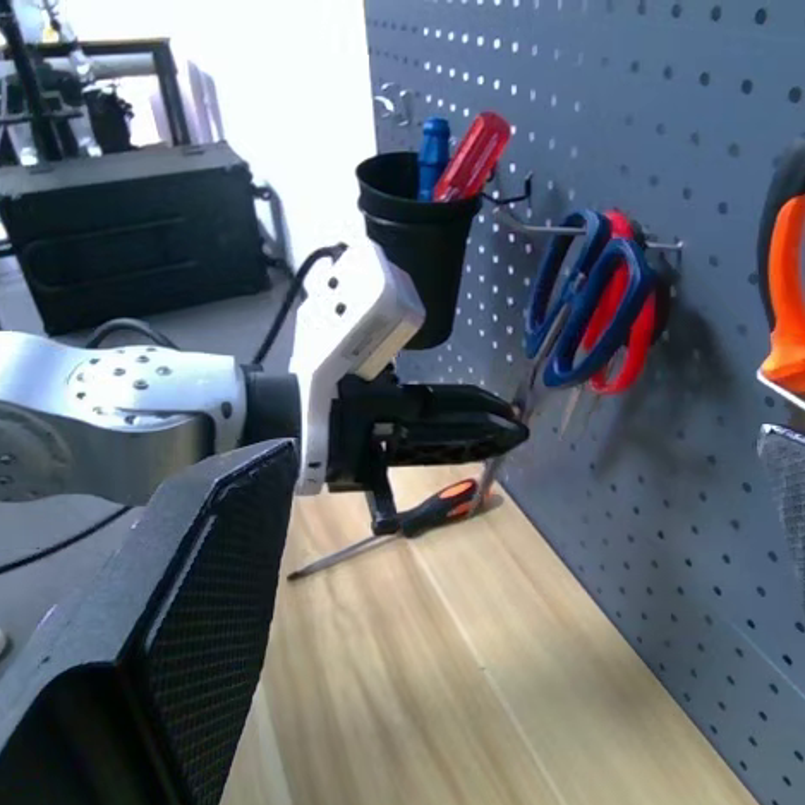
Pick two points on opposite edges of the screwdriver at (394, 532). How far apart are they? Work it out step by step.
True size ~ 15.2 cm
Edge pixels: (307, 576), (476, 491)
Apparent size = sqrt((476 - 307)**2 + (576 - 491)**2) = 189 px
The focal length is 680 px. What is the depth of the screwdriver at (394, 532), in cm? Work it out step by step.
Depth = focal length * true size / apparent size = 680 * 15.2 / 189 = 54.7 cm
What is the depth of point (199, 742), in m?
0.068
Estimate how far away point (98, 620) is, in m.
0.061
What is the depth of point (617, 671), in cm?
43.1
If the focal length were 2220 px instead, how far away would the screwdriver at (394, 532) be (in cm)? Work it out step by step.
Depth = focal length * true size / apparent size = 2220 * 15.2 / 189 = 178.5 cm
